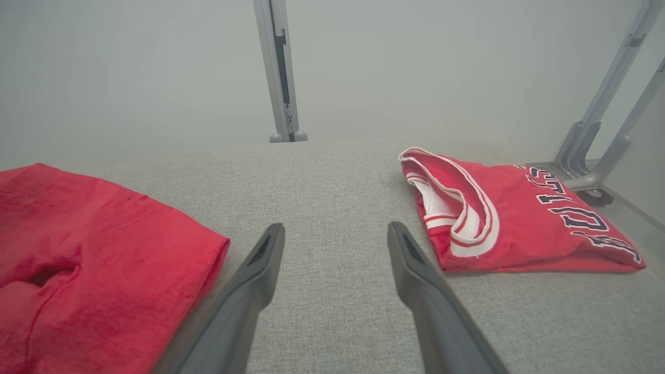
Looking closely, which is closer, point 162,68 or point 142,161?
point 142,161

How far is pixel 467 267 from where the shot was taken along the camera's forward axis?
8.17 inches

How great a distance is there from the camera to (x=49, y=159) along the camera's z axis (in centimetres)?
74.2

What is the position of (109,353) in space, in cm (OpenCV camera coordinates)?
(-12.6, 8.2, 14.0)

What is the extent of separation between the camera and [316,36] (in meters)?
0.634

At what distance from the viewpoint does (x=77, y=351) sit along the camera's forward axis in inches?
5.38

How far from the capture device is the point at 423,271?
0.259ft

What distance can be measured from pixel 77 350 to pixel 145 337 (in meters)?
0.035

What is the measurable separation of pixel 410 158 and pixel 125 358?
28.6 cm

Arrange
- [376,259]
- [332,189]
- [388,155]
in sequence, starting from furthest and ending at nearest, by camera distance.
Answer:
1. [388,155]
2. [332,189]
3. [376,259]

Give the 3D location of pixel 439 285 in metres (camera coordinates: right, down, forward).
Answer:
(0.031, 0.022, 0.074)

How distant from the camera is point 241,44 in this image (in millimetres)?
625

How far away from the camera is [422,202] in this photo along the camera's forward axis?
0.272 meters

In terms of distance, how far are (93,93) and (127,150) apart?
167mm

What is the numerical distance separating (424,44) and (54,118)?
102.8 centimetres

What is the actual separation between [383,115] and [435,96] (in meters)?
0.159

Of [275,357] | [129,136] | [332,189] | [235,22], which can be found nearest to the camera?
[275,357]

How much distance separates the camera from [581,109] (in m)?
0.805

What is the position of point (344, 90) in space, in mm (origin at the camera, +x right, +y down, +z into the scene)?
(33, -332, 722)

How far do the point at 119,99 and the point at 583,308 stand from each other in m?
0.975

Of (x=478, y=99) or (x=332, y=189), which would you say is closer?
(x=332, y=189)

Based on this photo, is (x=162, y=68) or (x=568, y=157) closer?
(x=162, y=68)

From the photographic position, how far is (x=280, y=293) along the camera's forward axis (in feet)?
0.664
